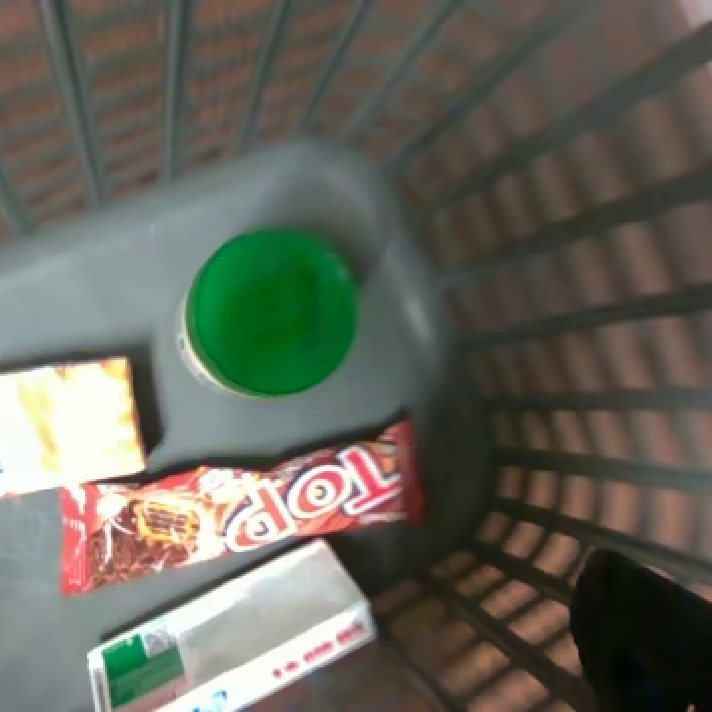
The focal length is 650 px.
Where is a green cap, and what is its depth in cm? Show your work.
Position in the image: (269, 305)
Opposite edges: (186, 312), (355, 312)
Span in the image = 355 − 186 = 169 px
Actual span ≈ 6.6 cm
Distance = focal length × actual span / span in the image = 650 × 6.6 / 169 = 25.4 cm
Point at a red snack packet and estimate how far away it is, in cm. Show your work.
Position in the image: (208, 513)
Opposite edges: (65, 541), (416, 474)
Span in the image = √((416 − 65)² + (541 − 474)²) = 357 px
Actual span ≈ 17.6 cm
Distance = focal length × actual span / span in the image = 650 × 17.6 / 357 = 32.0 cm
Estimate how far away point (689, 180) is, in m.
0.19
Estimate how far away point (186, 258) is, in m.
0.33
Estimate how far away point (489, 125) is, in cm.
25.8
